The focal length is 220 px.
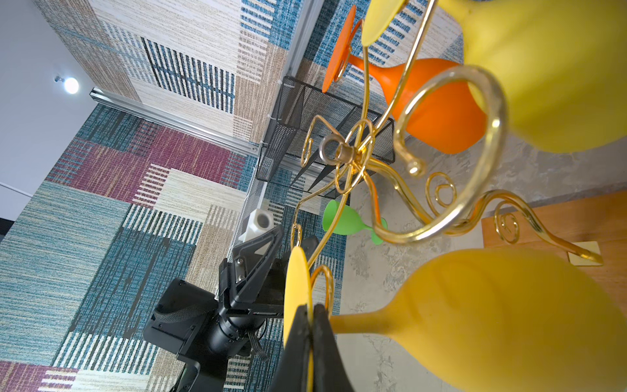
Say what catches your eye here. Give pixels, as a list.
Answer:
- foot disc (296,288)

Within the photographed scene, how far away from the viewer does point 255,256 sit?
0.849ft

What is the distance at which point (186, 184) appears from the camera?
0.753m

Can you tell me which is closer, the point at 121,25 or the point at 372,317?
the point at 372,317

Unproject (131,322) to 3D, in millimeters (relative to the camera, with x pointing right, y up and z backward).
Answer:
(-487, -329, -600)

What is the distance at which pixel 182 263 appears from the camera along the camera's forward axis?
2.238ft

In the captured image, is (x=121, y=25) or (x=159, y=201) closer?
(x=121, y=25)

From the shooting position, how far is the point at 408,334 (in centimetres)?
12.0

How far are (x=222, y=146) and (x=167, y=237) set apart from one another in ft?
1.145

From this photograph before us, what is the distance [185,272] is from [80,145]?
1.593 feet

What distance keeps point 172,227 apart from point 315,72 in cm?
60.9

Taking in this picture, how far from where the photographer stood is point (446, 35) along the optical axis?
418mm

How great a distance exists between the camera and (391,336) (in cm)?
12.4

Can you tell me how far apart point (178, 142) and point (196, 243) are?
1.131 ft

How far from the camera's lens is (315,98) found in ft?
1.971

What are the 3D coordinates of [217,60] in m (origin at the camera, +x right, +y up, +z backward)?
(-0.226, 0.305, -0.538)

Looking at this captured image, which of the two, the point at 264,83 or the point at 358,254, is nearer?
the point at 264,83

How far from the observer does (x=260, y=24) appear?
450 mm
